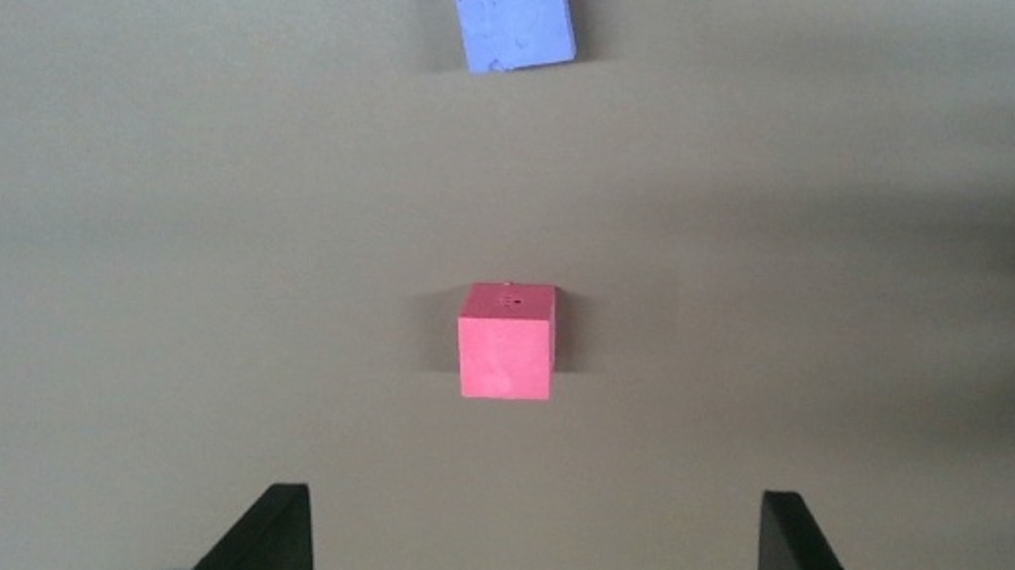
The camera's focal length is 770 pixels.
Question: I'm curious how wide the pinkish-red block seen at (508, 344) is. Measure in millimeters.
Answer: About 65 millimeters across.

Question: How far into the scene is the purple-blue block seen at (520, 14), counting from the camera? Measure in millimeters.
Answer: Looks like 433 millimeters.

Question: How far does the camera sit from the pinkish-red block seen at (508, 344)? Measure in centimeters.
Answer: Roughly 50.3 centimeters.

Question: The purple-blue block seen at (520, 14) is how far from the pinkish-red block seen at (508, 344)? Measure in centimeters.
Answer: Approximately 20.9 centimeters.

